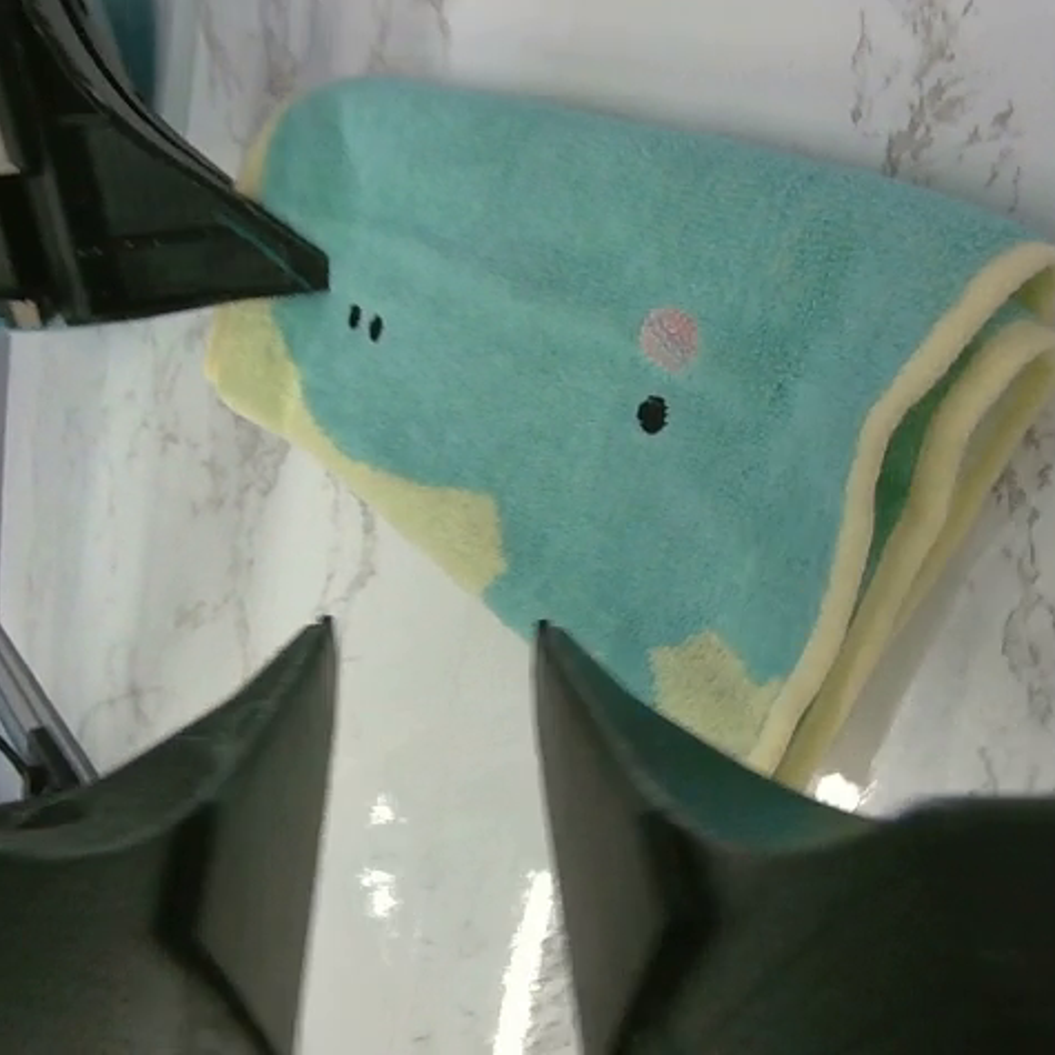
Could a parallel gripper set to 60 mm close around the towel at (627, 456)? no
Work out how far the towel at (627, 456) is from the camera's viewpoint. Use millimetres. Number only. 208
